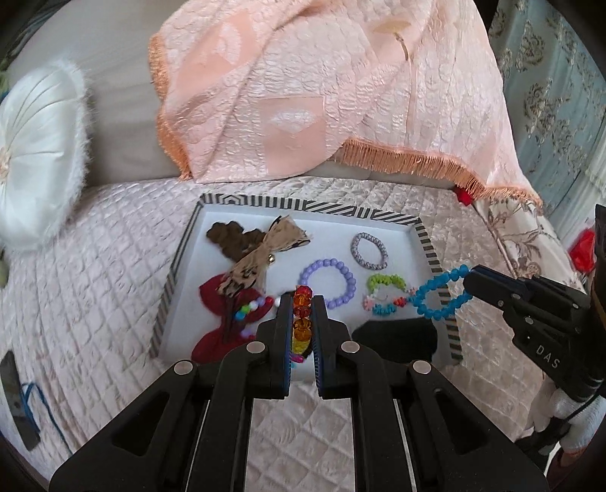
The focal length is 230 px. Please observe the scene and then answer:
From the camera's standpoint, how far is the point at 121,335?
0.656 ft

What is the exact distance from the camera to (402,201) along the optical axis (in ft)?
1.35

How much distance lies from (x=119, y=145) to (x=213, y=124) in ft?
0.75

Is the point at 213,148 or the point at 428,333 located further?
the point at 213,148

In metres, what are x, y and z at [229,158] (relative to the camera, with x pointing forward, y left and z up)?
(0.371, 0.121, 0.155)

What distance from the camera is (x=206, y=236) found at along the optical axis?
0.28 m

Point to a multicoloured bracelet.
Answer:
[302,316]

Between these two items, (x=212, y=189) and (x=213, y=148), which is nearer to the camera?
(x=213, y=148)

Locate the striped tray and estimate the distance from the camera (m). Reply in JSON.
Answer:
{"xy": [426, 242], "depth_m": 0.309}

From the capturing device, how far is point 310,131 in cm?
33.4

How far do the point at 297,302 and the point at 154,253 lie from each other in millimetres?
249

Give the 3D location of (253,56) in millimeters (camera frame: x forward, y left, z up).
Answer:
(258, 70, 286)

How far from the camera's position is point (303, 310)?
12.0 centimetres

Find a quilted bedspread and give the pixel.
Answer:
(95, 265)

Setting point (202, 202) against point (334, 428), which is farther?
point (202, 202)

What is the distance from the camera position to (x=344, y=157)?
1.255 feet

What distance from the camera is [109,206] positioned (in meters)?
0.32

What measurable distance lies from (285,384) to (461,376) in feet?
0.94

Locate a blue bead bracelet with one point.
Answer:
[439, 293]

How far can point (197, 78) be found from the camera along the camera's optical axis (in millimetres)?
250

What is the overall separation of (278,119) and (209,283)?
262mm
